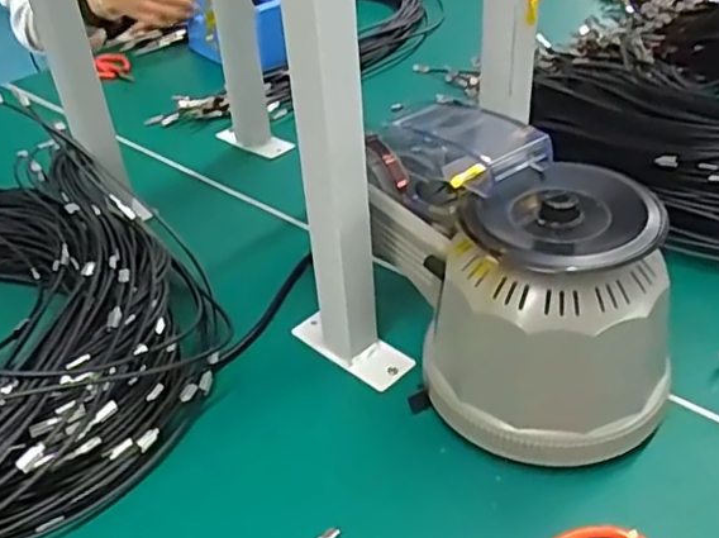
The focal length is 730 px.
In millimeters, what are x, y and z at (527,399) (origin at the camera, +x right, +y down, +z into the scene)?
(99, 77, 428)

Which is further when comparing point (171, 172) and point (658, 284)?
point (171, 172)

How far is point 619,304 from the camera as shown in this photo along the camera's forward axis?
408 mm

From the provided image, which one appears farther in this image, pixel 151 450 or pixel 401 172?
pixel 401 172

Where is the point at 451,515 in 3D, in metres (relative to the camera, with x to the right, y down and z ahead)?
(0.055, 0.149, 0.438)

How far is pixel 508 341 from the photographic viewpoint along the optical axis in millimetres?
417

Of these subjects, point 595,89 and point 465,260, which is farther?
point 595,89

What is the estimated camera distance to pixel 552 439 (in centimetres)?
44.3

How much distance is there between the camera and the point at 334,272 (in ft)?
1.62

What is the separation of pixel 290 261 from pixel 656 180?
12.77 inches

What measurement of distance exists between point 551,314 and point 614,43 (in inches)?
24.12

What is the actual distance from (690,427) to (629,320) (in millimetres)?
113

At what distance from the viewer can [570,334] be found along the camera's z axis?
40.5 cm

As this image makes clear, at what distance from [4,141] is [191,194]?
0.41 m

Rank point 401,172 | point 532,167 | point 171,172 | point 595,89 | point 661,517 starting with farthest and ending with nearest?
point 171,172, point 595,89, point 401,172, point 532,167, point 661,517

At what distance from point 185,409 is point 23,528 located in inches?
4.80

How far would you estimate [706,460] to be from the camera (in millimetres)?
447

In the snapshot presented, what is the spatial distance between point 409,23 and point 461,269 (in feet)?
2.59

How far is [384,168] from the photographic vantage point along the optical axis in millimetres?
567

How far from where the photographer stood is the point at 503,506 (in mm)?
438

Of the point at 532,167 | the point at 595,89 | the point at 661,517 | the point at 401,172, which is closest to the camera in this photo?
the point at 661,517

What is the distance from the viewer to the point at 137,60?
1104mm

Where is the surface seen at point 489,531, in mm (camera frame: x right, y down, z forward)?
(76, 154, 427)
